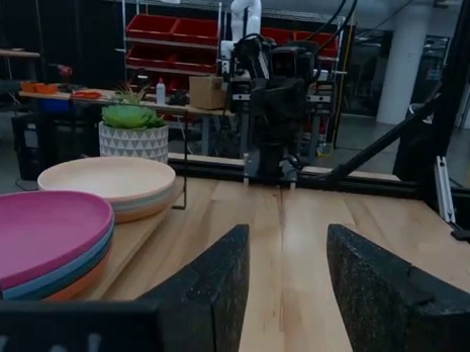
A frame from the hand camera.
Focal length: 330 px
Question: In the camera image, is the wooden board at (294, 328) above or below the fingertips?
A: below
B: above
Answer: A: below

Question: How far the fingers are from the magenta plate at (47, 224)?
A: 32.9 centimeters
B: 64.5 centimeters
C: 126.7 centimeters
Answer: A: 32.9 centimeters

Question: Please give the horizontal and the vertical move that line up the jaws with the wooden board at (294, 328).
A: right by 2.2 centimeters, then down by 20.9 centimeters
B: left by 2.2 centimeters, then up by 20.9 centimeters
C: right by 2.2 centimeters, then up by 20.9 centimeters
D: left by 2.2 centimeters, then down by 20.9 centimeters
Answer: A: right by 2.2 centimeters, then down by 20.9 centimeters

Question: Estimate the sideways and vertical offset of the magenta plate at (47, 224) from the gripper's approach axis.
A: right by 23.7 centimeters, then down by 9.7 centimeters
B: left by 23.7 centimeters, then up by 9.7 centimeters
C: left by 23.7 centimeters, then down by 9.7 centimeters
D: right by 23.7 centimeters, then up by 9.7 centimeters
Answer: C: left by 23.7 centimeters, then down by 9.7 centimeters

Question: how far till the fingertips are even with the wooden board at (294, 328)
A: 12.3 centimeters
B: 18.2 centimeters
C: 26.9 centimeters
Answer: B: 18.2 centimeters

